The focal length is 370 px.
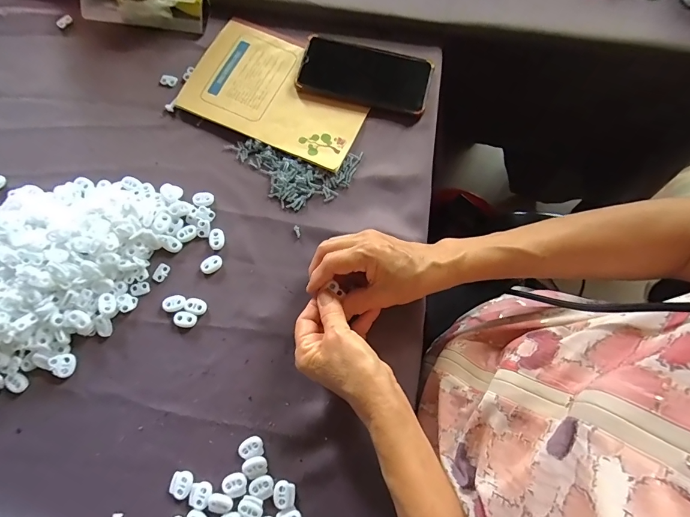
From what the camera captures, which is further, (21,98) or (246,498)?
(21,98)

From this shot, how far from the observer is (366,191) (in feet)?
1.337

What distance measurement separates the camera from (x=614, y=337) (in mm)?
249

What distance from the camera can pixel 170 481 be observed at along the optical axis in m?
0.339

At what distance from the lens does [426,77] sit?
0.437 m

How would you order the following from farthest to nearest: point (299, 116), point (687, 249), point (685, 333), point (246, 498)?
point (299, 116), point (246, 498), point (687, 249), point (685, 333)

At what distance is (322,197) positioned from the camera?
1.331 ft

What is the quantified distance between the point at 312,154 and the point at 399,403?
27.4 cm

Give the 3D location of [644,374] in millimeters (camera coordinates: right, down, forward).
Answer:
(168, 65, 206)

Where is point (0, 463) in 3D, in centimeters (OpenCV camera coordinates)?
(-32.3, 19.2, 34.5)

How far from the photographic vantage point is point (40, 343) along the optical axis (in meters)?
0.360

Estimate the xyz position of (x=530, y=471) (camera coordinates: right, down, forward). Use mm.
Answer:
(122, 140, 242)

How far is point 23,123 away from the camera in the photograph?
1.430 ft

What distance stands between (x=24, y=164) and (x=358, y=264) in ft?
1.347

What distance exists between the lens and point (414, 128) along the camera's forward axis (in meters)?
0.431

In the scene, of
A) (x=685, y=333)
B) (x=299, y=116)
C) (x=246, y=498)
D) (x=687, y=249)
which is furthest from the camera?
(x=299, y=116)

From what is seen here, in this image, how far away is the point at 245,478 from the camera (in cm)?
33.6

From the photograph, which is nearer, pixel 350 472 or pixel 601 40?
pixel 350 472

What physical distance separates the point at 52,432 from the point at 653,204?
0.584 m

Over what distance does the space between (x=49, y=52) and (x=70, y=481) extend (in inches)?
19.53

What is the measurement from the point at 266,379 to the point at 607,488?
10.71 inches

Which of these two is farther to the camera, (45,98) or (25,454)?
(45,98)

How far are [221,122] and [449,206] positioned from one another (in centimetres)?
64.5
